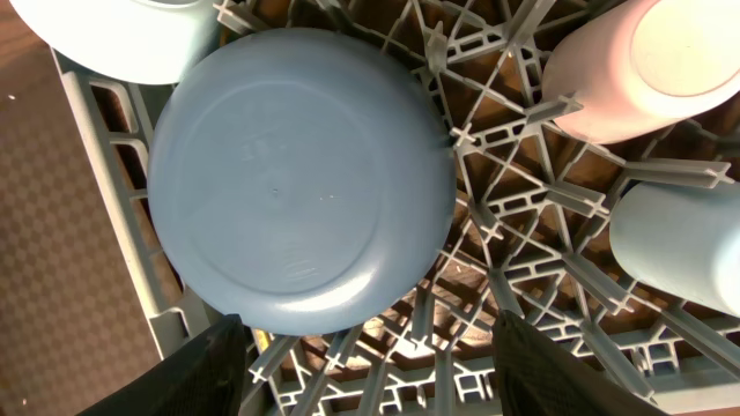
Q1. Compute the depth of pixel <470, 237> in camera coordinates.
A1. 27.7 centimetres

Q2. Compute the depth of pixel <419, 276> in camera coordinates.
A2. 22.7 centimetres

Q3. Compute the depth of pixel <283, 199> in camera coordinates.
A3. 20.3 centimetres

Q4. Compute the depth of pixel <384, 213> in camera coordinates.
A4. 20.0 centimetres

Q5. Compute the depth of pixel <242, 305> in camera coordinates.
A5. 22.2 centimetres

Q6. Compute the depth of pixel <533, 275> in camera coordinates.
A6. 26.5 centimetres

